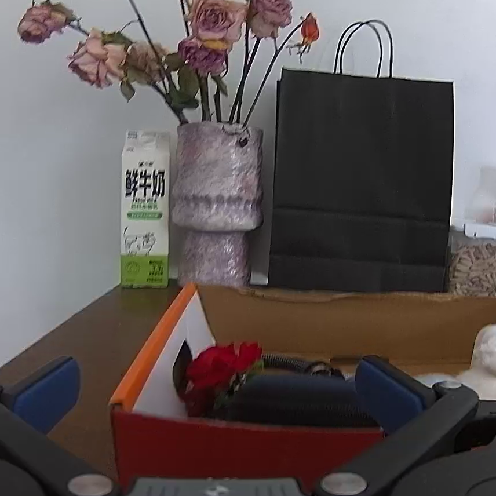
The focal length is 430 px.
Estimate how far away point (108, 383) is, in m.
0.340
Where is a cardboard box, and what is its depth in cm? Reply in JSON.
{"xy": [146, 153], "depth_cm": 61.3}
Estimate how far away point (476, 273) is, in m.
0.552
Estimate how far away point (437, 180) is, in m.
0.532
